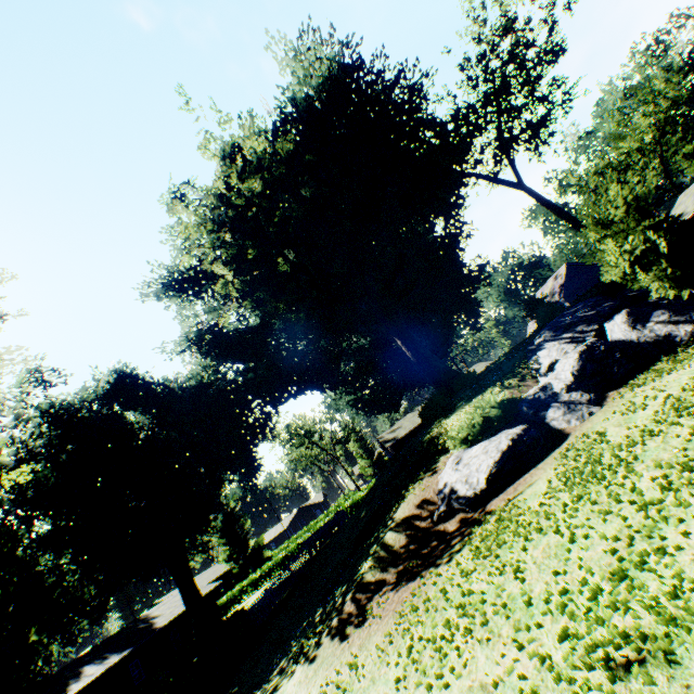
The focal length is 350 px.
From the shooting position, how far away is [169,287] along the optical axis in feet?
102

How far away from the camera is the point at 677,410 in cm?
707

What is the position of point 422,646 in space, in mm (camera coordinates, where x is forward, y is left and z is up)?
(5703, -1239, -4928)

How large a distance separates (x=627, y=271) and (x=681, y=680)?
368 inches

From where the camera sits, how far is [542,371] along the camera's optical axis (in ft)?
44.7

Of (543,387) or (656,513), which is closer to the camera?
(656,513)

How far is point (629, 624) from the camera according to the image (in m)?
3.58

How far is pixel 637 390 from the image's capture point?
10117 millimetres

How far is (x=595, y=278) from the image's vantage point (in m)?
60.4

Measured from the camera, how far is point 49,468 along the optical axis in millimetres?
28594

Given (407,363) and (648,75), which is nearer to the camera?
(407,363)

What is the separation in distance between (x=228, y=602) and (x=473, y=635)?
2029 inches

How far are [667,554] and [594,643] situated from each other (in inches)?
54.2

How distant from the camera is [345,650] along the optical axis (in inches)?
305

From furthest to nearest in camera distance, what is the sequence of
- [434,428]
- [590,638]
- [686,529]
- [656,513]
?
[434,428] → [656,513] → [686,529] → [590,638]

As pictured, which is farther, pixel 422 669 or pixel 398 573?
pixel 398 573

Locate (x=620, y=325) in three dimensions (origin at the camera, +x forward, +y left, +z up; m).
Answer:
(12.38, -9.76, 0.75)

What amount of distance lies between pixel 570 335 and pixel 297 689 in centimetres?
1421

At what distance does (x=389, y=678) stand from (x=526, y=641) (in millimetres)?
2676

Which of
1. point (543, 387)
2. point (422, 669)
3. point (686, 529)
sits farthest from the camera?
point (543, 387)

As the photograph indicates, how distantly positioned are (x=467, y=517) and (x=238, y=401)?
28.1 meters

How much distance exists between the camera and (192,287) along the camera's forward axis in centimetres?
3238

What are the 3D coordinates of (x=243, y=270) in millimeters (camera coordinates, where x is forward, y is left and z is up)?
(28891, 8622, 6365)
